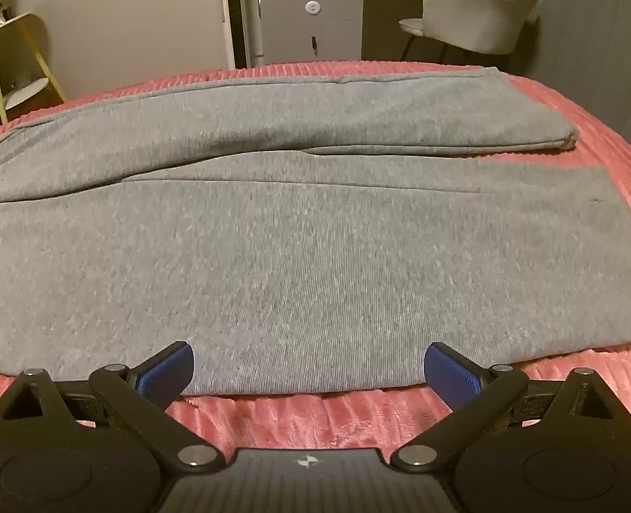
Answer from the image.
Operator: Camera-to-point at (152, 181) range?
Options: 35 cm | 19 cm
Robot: 35 cm
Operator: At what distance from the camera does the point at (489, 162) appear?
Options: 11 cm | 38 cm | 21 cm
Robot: 38 cm
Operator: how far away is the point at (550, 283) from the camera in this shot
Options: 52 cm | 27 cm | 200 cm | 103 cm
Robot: 27 cm
